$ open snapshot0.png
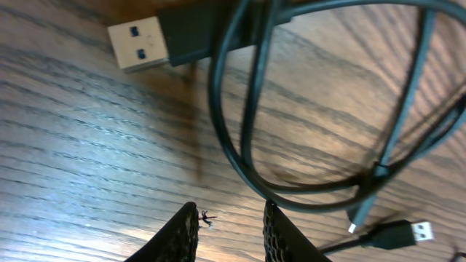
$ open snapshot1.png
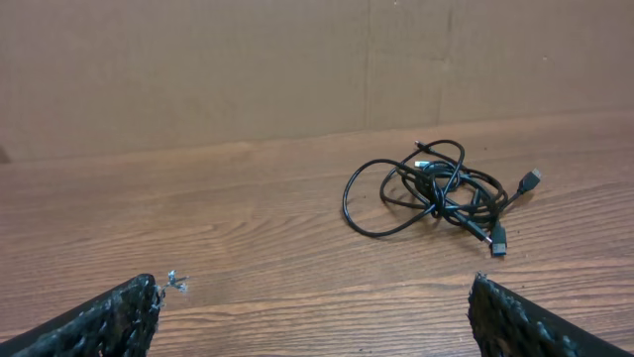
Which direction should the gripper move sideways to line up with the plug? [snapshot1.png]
right
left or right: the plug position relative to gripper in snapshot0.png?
left
